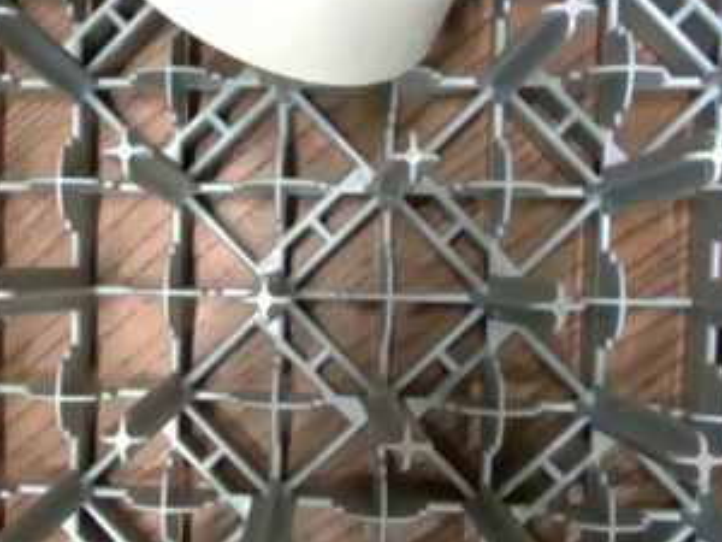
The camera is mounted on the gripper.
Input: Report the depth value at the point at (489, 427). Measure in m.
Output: Approx. 0.276 m.
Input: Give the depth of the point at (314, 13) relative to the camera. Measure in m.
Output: Approx. 0.191 m.
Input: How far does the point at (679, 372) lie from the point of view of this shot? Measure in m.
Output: Approx. 0.294 m.
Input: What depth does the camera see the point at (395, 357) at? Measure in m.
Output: Approx. 0.284 m.
